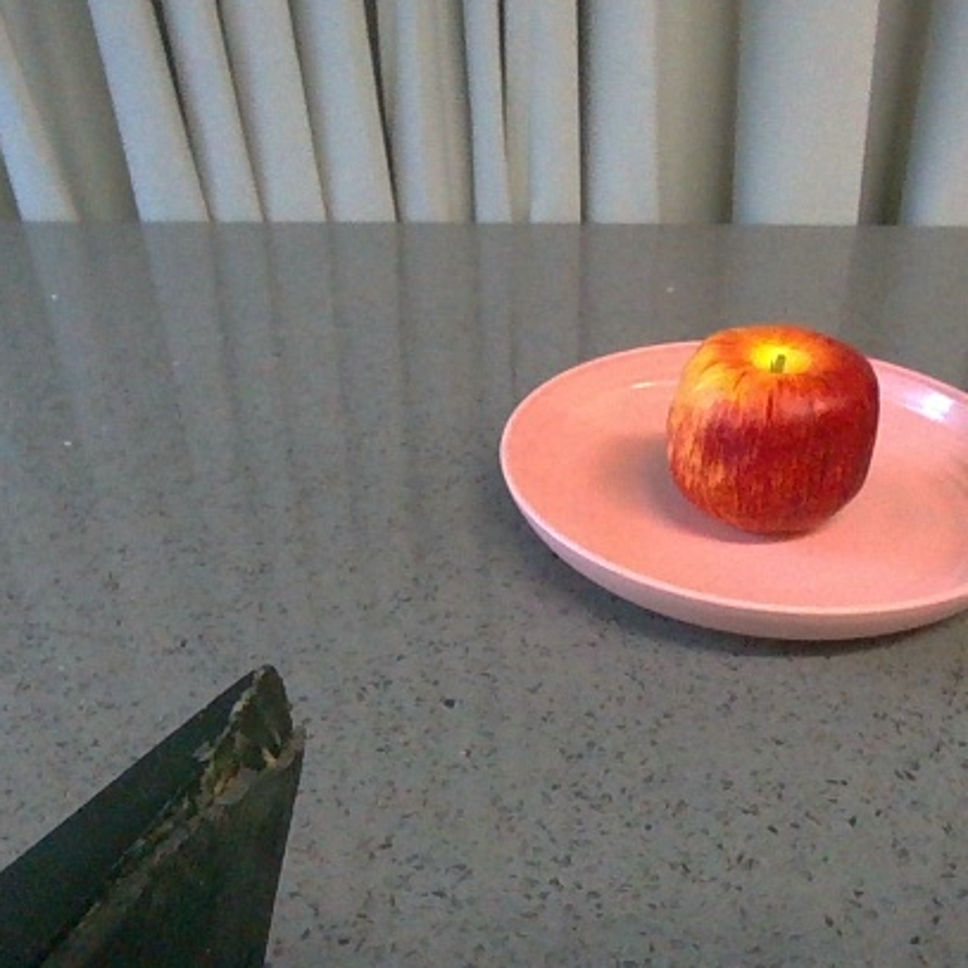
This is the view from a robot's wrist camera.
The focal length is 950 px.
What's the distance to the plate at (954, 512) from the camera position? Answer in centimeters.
Its depth is about 34.3 cm.
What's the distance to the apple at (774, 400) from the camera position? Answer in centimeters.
Its depth is about 29.5 cm.
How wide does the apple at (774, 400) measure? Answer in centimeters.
About 6.8 cm, judging by the image.
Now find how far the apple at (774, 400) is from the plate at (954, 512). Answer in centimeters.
Somewhere around 9.7 cm.
